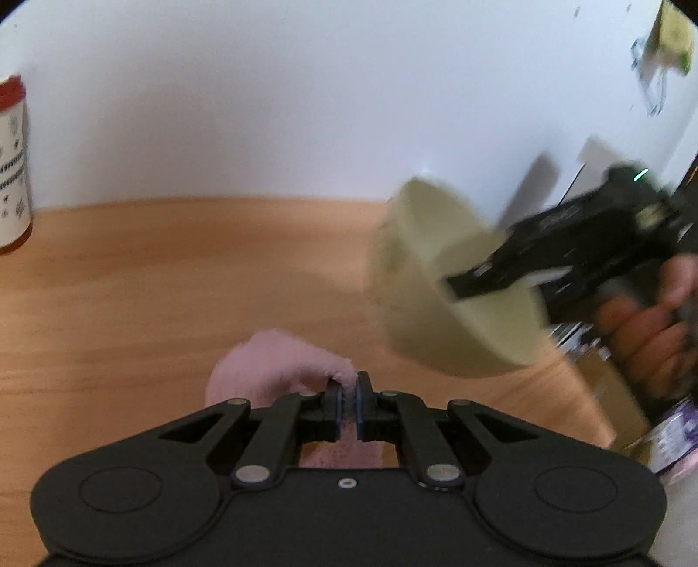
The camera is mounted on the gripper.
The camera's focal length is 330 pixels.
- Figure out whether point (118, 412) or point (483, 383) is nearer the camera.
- Point (118, 412).
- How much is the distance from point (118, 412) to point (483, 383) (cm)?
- 37.1 cm.
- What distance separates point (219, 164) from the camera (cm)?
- 36.2 cm.
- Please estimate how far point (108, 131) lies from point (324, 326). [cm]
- 33.2 cm.
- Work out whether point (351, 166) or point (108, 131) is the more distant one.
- Point (351, 166).
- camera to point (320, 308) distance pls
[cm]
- 34.8 cm.
